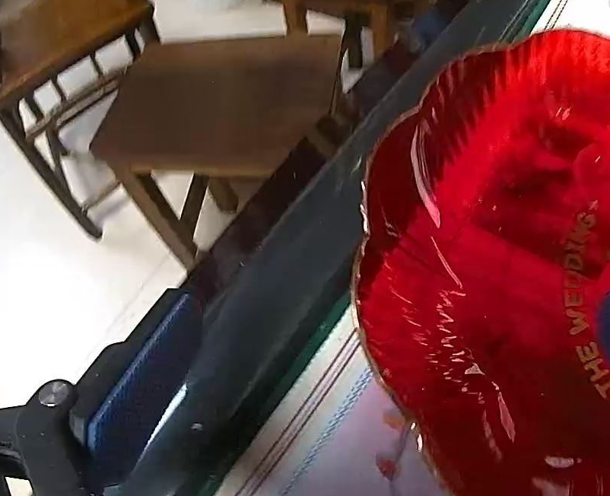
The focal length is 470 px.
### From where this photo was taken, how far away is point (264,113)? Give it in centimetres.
61.5 centimetres

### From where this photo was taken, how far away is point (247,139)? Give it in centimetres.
60.0 centimetres

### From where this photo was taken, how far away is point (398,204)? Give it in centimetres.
15.2 centimetres

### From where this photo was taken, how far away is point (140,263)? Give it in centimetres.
108.6 centimetres

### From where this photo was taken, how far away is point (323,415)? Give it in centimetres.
14.5 centimetres

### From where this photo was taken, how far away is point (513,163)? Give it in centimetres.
17.3 centimetres

